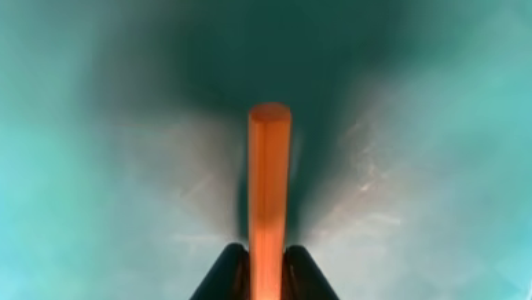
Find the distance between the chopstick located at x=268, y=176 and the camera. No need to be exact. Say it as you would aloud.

eighty-four millimetres

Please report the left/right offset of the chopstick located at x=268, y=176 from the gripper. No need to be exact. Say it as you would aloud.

one millimetre to the right

